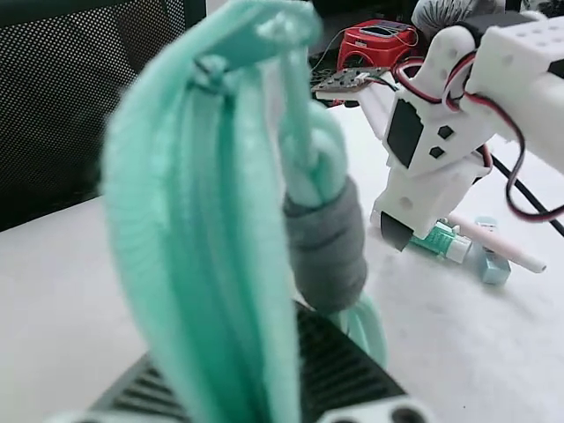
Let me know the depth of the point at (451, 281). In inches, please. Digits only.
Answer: 10.3
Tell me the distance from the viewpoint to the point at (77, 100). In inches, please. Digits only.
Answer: 19.3
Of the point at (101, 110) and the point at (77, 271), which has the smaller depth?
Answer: point at (77, 271)
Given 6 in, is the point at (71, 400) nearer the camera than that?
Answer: no
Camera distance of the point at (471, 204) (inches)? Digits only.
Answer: 11.9
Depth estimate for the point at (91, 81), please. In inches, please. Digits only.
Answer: 19.1
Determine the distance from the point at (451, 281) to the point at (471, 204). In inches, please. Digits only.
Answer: 2.9
